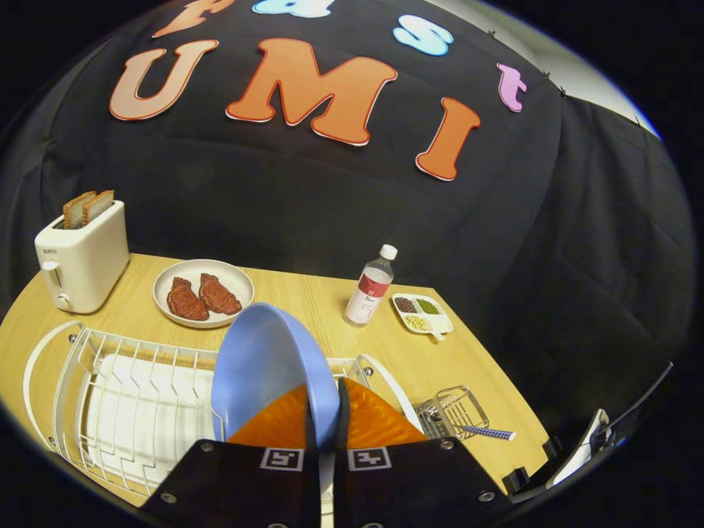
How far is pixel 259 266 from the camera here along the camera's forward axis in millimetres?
630

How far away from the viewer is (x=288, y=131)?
478 mm

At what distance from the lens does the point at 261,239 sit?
595 millimetres

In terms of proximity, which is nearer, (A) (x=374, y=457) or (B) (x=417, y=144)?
(A) (x=374, y=457)

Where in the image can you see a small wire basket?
(459,411)

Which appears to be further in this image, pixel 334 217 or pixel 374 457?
pixel 334 217

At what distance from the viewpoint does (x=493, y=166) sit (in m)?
0.666

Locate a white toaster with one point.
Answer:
[82,255]

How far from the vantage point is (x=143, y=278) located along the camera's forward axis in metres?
0.368

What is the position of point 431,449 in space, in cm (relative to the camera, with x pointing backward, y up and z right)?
(-6.0, -7.0, 2.9)

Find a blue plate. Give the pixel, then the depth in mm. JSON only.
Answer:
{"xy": [265, 368], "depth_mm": 195}

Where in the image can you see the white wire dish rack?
[133, 399]

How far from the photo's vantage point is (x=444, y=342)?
20.75 inches

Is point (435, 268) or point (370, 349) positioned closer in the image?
point (370, 349)

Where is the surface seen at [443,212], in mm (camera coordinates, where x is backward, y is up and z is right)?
(-700, 175, 271)

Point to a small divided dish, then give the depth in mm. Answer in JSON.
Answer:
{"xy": [420, 312], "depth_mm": 593}

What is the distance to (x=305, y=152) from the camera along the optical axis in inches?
20.35

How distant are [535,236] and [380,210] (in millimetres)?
642

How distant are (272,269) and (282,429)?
59.7cm

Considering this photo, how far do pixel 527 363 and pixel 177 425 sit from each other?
1058 millimetres

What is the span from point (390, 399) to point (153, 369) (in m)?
0.352

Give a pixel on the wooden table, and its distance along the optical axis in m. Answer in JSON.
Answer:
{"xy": [319, 298], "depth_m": 0.536}

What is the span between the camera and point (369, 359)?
29.2 centimetres
